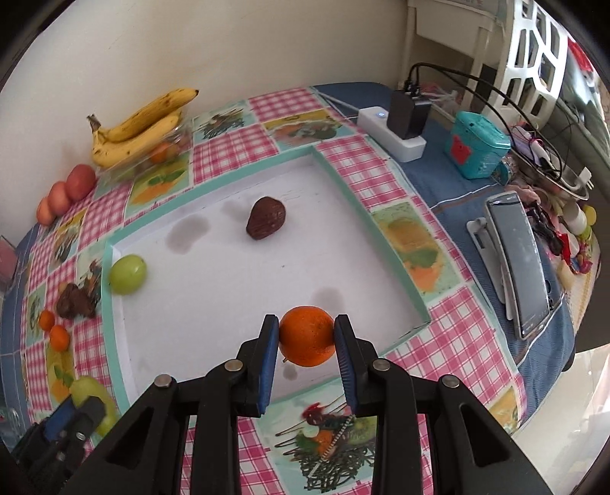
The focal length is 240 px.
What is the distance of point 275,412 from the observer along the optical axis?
0.537 ft

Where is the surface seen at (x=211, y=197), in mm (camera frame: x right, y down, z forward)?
(-109, -75, 252)

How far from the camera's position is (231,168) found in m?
0.280

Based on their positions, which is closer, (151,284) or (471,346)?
(471,346)

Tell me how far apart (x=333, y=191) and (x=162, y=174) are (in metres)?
0.264

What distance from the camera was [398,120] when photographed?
25.3 centimetres

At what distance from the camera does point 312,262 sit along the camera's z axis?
8.62 inches

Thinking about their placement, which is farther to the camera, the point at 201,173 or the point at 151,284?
the point at 201,173

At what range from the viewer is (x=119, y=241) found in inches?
8.99

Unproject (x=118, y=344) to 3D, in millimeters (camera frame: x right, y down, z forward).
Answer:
(-196, 87, 179)

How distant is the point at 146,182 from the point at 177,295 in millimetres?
219

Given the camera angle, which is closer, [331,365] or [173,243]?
[331,365]

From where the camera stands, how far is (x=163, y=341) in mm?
191

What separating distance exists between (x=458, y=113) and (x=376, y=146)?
14.3 cm

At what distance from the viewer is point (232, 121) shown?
0.356 metres

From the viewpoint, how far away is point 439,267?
213 millimetres

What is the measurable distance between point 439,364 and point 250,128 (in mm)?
415
